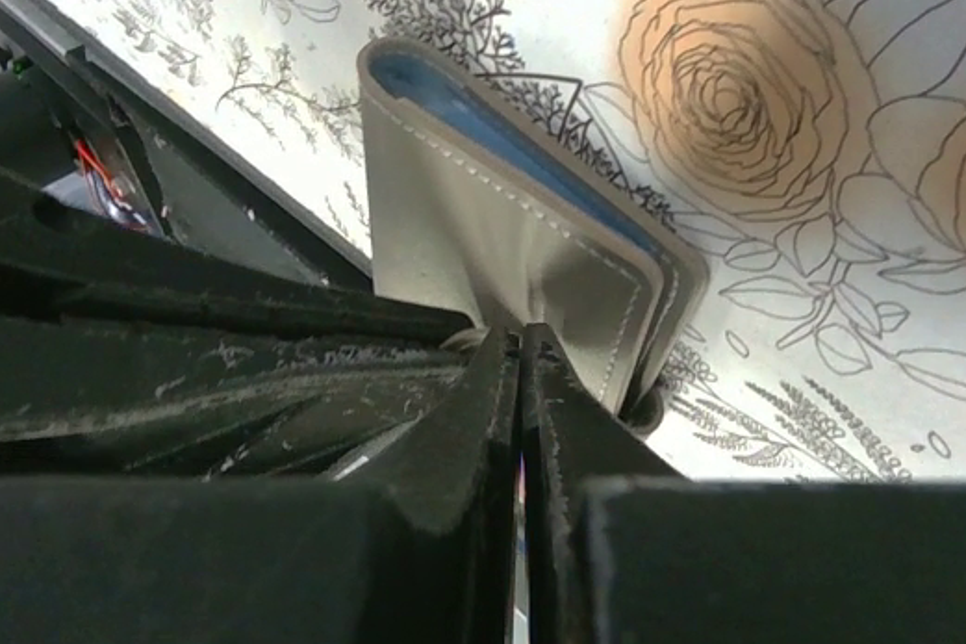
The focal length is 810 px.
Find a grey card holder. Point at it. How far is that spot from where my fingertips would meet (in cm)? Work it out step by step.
Where the fingertips would meet: pixel (522, 338), depth ≈ 14.9 cm
Grey card holder: pixel (516, 244), depth ≈ 14.7 cm
Forward = object depth - fingertip depth = 14.7 - 14.9 = -0.2 cm
Right of the fingertips ≈ -0.1 cm
Down from the fingertips ≈ -1.7 cm
Straight-line distance = √(forward² + right² + down²) = √((-0.2)² + (-0.1)² + (-1.7)²) = 1.7 cm
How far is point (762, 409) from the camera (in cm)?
14.3
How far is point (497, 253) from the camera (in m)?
0.15
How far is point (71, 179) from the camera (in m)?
0.48
